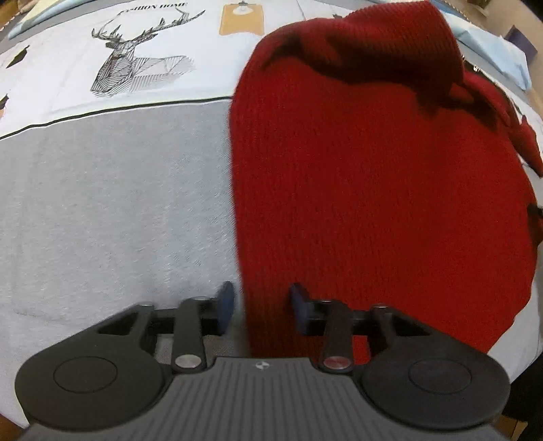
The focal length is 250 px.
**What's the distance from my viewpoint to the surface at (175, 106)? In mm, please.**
230 millimetres

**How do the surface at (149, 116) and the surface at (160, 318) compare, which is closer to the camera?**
the surface at (160, 318)

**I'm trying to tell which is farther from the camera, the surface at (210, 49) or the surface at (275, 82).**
the surface at (210, 49)

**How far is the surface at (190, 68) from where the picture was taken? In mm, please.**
249 millimetres

